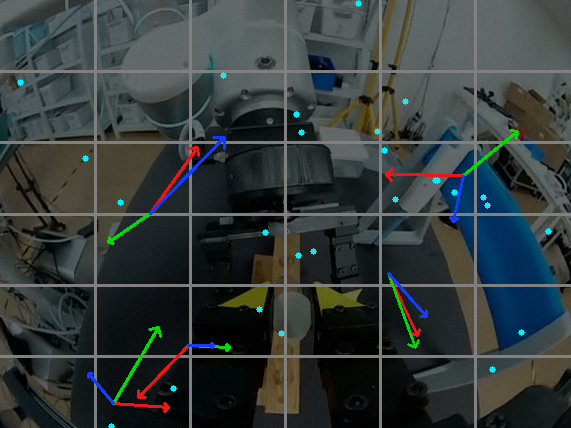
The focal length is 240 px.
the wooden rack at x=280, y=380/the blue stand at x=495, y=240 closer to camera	the blue stand
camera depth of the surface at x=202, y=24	168 millimeters
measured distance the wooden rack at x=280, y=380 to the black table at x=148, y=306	246 millimeters
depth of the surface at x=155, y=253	386 millimeters
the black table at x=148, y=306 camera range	320 millimeters
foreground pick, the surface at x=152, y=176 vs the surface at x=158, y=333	the surface at x=158, y=333
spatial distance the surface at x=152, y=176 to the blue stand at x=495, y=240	648 millimeters
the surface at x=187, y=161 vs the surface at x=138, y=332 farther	the surface at x=187, y=161
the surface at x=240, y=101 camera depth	168 millimeters
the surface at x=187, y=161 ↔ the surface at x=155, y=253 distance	269 millimeters
